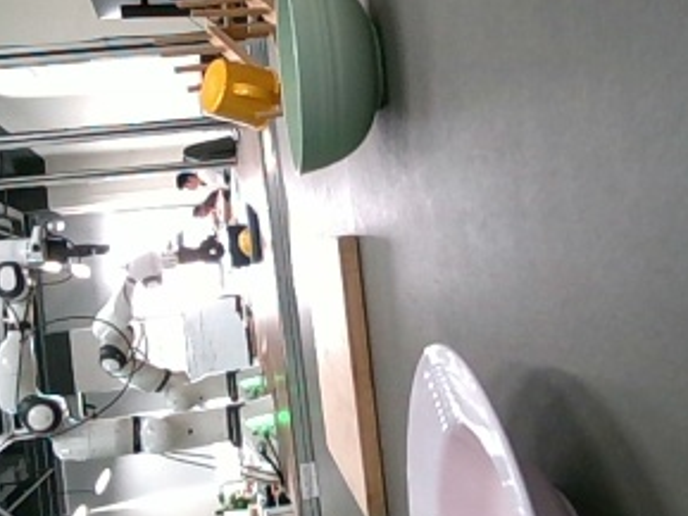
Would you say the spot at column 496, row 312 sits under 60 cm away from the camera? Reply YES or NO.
YES

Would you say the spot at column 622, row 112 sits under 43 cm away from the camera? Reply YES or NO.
YES

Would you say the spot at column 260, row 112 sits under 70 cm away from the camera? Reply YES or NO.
NO

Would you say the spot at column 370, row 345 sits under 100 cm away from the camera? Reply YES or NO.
YES

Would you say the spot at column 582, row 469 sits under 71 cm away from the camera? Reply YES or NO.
YES

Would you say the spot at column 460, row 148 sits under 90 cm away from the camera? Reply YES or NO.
YES

